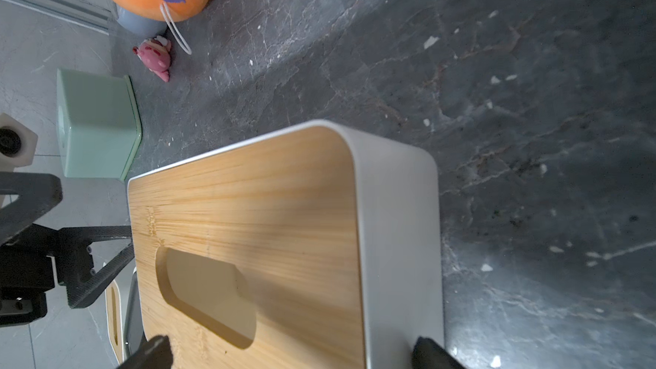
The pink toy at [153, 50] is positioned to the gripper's left.
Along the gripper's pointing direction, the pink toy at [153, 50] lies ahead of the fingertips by 300 millimeters.
